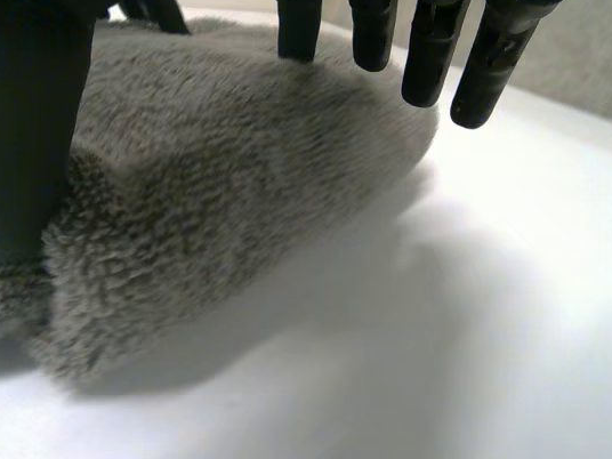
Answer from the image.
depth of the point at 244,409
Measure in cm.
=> 18.4cm
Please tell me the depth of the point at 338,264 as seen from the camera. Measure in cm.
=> 25.9cm
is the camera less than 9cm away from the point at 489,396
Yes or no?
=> no
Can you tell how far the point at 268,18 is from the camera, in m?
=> 0.739m
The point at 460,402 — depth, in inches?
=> 7.9in
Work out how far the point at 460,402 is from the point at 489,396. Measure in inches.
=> 0.6in
